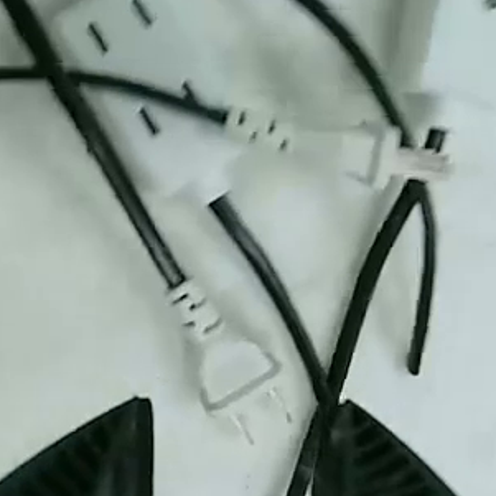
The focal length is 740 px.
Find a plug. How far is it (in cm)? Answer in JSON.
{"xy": [238, 374], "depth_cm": 21.3}
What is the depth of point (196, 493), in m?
0.219
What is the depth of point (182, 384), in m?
0.212
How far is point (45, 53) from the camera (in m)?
0.178
